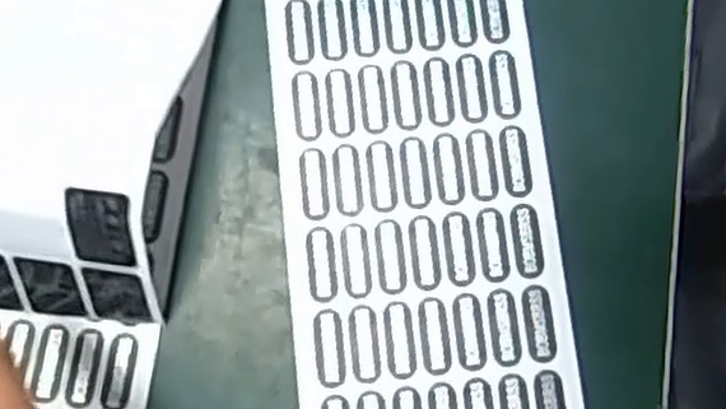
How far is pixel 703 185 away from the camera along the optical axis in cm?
49.3

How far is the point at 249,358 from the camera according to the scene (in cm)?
30.0

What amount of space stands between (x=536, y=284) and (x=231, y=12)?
140 mm

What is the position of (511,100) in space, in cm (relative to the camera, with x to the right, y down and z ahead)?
(5.1, -3.6, 30.0)

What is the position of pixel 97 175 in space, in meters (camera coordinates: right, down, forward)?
(-0.080, -0.009, 0.272)

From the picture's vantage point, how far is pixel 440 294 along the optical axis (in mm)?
296

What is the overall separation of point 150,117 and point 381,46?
8.1 cm

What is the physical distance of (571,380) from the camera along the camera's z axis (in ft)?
0.960

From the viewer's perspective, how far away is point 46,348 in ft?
0.987

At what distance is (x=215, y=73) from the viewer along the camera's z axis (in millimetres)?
306

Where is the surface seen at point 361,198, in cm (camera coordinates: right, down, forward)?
(0.0, -0.2, 30.1)

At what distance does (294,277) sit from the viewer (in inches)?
11.76

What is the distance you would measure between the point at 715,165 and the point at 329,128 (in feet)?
0.924

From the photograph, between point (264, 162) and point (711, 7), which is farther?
point (711, 7)

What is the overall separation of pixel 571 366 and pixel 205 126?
0.147 m

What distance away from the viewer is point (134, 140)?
0.917 ft

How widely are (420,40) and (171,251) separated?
111 millimetres

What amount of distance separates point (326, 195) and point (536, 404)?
0.316 ft

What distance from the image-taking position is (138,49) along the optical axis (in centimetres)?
29.4

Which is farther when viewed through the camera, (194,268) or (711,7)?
(711,7)
